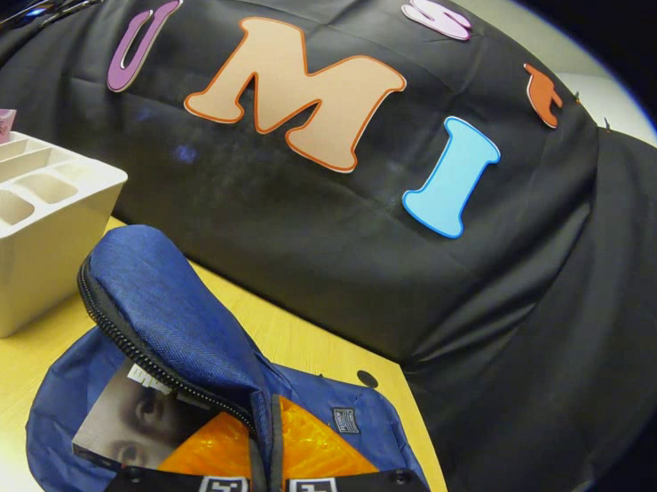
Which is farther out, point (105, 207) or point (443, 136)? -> point (443, 136)
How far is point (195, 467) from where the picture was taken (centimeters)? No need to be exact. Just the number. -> 6
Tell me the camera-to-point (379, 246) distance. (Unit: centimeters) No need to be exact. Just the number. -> 61
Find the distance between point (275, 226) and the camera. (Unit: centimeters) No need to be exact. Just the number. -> 58
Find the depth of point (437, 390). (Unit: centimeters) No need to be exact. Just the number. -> 72
